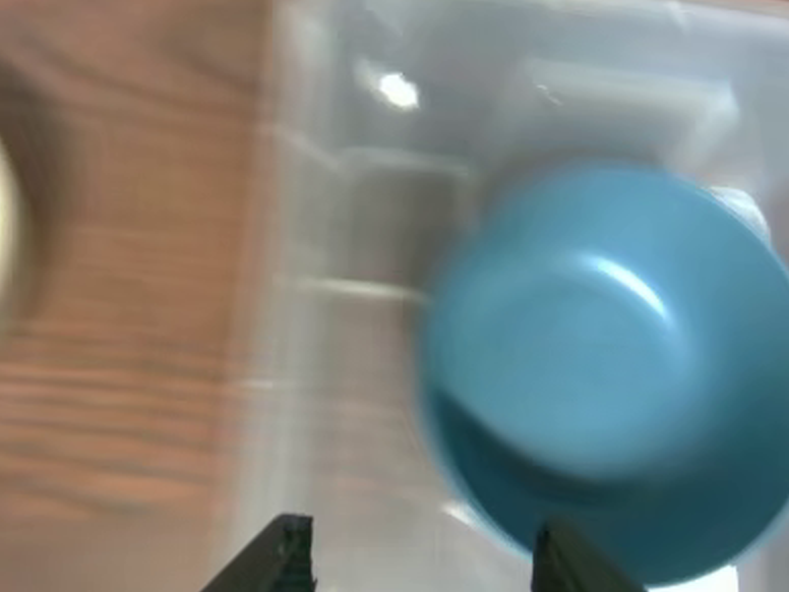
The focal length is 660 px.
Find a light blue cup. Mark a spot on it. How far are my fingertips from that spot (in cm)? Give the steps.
Where the fingertips would meet: at (401, 545), depth ≈ 9.5 cm
Light blue cup: at (627, 389), depth ≈ 30.9 cm
Ahead = object depth − fingertip depth = 30.9 − 9.5 = 21.4 cm
Right of the fingertips ≈ 10.4 cm
Down from the fingertips ≈ 0.3 cm
Distance = √(ahead² + right² + down²) = √(21.4² + 10.4² + 0.3²) = 23.8 cm
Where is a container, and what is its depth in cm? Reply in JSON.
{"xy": [472, 68], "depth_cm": 26.6}
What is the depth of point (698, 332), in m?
0.30
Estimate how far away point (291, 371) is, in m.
0.33
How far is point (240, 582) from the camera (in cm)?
7.4
